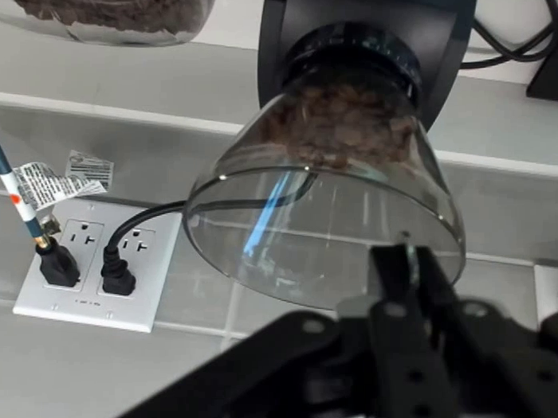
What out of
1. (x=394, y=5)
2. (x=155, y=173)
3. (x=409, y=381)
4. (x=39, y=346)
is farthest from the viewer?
(x=155, y=173)

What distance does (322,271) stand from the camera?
0.976 feet

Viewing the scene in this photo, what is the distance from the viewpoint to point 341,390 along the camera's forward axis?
0.398 feet

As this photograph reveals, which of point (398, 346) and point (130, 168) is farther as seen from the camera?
point (130, 168)

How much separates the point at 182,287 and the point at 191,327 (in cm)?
3.8

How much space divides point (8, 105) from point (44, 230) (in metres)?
0.216

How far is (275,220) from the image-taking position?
28.2cm

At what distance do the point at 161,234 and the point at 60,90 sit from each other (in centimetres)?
20.2

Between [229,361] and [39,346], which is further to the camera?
[39,346]

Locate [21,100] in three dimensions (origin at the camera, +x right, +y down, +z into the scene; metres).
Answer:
(-0.258, -0.108, 0.596)

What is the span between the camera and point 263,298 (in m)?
0.488

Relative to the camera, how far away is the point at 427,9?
11.69 inches

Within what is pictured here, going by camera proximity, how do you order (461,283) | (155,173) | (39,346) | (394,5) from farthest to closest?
(155,173) > (461,283) > (39,346) > (394,5)

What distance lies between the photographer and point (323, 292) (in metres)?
0.300

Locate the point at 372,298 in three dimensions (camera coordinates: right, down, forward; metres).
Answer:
(0.023, 0.022, 0.145)

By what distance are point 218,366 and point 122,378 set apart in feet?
1.243

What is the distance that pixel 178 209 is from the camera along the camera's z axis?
0.440 metres

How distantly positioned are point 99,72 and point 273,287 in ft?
1.320

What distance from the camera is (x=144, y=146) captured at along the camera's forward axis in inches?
22.52

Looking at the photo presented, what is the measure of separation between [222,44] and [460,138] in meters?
0.268

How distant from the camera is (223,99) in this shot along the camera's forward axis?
0.599 metres

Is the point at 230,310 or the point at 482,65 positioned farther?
the point at 482,65

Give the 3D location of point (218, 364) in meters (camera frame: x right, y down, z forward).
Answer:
(-0.011, 0.029, 0.107)
